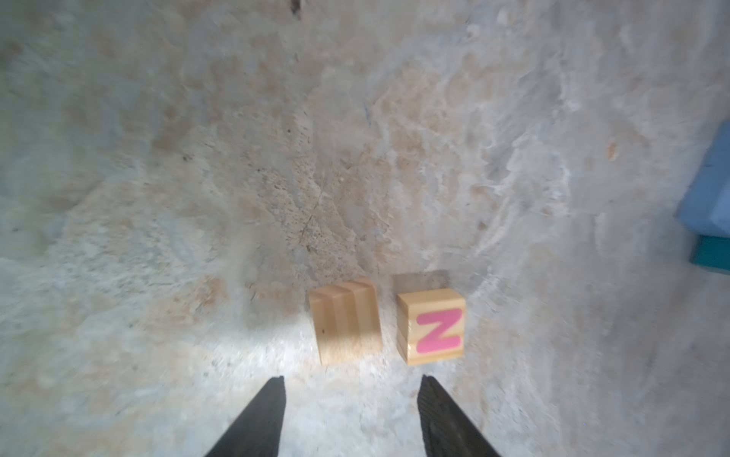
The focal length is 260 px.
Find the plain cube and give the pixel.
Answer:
(347, 320)

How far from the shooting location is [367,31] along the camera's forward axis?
0.11 metres

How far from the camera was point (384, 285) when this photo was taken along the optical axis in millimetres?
129

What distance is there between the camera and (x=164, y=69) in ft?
0.31

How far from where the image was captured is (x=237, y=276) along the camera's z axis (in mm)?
113

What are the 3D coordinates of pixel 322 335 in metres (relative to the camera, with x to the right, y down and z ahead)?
(-0.013, 0.038, 0.111)

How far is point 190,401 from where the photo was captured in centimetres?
11.8

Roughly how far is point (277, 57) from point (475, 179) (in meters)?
0.10

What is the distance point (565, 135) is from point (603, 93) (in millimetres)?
29

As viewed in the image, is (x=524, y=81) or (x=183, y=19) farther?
(x=524, y=81)

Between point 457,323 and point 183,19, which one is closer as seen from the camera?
point 183,19

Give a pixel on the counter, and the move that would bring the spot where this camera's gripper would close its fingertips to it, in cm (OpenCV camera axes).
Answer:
(198, 178), offset (-6.2, -7.5, 0.9)

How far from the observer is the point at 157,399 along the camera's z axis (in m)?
0.12

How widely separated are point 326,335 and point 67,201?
0.11 metres

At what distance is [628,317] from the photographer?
0.17 meters

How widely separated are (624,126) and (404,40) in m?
0.14

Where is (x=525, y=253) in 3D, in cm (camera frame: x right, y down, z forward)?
(9.7, 0.5, 14.3)

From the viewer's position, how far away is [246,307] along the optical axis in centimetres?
11.6
